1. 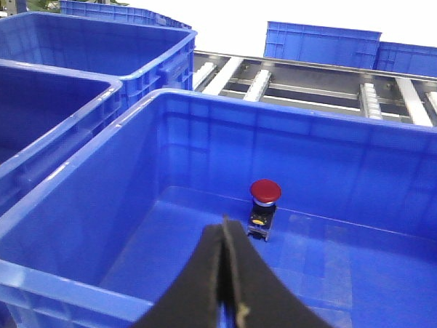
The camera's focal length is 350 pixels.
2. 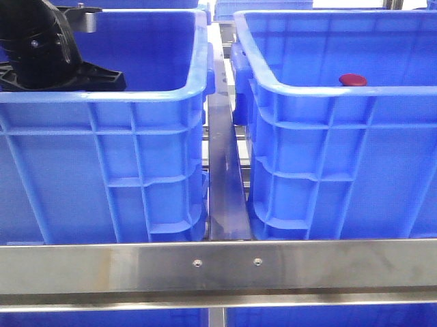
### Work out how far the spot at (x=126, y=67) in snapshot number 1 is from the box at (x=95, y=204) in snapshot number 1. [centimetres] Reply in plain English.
Roughly 53.5 cm.

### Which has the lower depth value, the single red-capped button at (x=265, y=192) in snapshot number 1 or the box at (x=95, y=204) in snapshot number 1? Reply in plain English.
The box is in front.

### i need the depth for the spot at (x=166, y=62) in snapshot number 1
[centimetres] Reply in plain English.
Maybe 57.1 cm.

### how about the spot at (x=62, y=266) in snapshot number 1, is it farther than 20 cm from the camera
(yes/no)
yes

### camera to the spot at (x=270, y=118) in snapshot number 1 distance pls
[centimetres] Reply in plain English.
About 42.7 cm from the camera.

